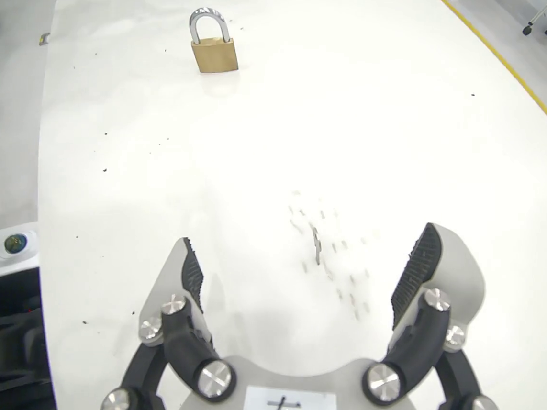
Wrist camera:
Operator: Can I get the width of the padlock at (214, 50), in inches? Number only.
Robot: 1.7
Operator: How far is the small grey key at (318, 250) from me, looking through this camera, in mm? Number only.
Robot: 191
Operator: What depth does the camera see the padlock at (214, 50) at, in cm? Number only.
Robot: 24.1
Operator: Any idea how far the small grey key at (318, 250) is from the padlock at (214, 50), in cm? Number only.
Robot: 23.9
